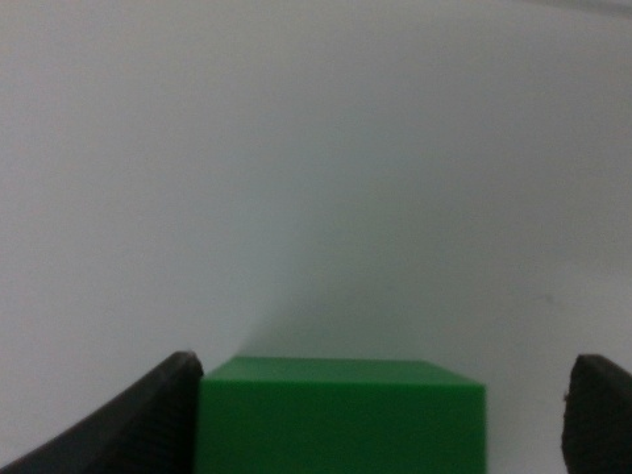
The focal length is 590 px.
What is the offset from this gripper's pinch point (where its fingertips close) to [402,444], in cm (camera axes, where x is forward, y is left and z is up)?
(-0.7, -0.2, -0.7)

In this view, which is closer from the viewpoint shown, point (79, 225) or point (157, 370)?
point (157, 370)

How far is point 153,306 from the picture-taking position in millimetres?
171

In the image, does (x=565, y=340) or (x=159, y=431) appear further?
(x=565, y=340)

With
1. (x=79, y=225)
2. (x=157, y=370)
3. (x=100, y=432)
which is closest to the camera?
(x=100, y=432)

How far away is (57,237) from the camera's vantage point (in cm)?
16.1

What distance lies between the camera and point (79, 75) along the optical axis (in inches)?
6.60

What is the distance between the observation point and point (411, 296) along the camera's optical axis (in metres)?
0.171

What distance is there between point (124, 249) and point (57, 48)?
5.8 centimetres

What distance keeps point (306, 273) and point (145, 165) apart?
2.06 inches

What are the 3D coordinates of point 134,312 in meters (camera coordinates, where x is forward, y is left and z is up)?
(0.171, 0.050, -0.021)

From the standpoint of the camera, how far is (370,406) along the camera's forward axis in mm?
111

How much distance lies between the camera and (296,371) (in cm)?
13.6

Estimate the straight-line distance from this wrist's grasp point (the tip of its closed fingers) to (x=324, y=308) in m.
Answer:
0.055

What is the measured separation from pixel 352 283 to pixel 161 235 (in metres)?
0.056

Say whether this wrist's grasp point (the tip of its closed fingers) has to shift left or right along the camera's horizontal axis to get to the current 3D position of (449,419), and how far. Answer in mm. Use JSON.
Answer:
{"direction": "right", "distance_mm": 19}

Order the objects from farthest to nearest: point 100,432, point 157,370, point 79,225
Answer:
point 79,225
point 157,370
point 100,432

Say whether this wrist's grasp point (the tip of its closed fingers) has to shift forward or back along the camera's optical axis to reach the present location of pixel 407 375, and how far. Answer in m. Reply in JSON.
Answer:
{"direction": "forward", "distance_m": 0.020}

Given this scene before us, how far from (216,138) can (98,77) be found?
0.035 metres

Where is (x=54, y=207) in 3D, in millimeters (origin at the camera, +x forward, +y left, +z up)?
(162, 68, 8)

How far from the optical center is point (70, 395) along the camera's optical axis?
0.167 meters

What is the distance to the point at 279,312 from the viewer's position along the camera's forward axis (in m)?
0.170

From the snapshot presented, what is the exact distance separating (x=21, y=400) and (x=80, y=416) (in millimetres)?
16

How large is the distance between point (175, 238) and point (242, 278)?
0.022 metres

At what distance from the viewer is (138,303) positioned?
6.72 inches

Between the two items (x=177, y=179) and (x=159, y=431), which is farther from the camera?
(x=177, y=179)

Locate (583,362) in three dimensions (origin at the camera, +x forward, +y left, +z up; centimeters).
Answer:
(11.0, -5.0, -2.4)
